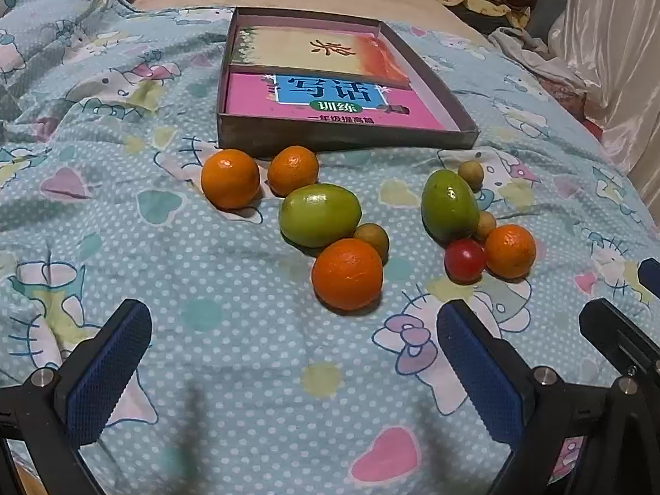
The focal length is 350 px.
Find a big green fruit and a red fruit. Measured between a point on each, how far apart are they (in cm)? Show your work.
Big green fruit: pixel (320, 214), depth ≈ 20.3 cm
Red fruit: pixel (463, 260), depth ≈ 20.9 cm
Difference across the image ≈ 10.2 cm
Depth difference = 20.9 - 20.3 = 0.6 cm
Total distance = √(difference across the image² + depth difference²) = √(10.2² + 0.6²) = 10.2 cm
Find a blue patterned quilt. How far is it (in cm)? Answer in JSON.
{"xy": [33, 133], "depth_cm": 25.5}
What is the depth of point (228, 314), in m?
0.166
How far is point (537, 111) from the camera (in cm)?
40.8
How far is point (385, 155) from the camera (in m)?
0.265
